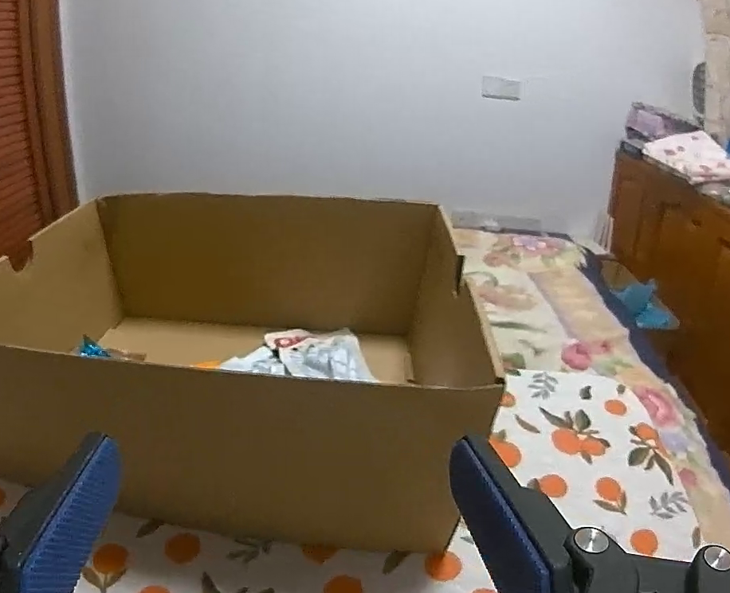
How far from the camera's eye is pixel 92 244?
38.2 cm

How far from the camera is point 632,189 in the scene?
186.7 cm

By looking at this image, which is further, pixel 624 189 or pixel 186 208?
pixel 624 189

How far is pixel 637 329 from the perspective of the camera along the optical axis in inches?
41.07

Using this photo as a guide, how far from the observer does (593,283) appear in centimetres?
123.1

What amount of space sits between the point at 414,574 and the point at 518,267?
1147 mm

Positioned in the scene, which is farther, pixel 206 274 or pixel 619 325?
pixel 619 325

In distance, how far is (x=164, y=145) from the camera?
6.628 feet

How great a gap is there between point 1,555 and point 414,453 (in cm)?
16.9

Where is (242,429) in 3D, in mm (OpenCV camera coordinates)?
(-51, 57, 199)

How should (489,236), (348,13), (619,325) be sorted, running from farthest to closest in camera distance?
(348,13)
(489,236)
(619,325)

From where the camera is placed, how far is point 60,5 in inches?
65.70

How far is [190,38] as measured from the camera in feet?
5.90

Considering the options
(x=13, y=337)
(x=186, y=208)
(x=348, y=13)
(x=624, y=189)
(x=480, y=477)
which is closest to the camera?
(x=480, y=477)

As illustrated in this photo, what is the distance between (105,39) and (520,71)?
71.96 inches

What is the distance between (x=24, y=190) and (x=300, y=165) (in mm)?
1251

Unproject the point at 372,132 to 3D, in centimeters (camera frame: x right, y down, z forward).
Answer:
(4.6, -69.4, 201.0)

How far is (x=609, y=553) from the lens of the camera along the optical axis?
7.3cm

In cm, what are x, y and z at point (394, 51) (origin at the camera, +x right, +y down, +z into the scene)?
(15.0, -100.5, 184.7)

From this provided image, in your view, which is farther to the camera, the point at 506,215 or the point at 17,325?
the point at 506,215

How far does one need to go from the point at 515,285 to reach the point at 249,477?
1085mm

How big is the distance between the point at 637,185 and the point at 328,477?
2.07 m

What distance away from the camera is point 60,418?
204mm
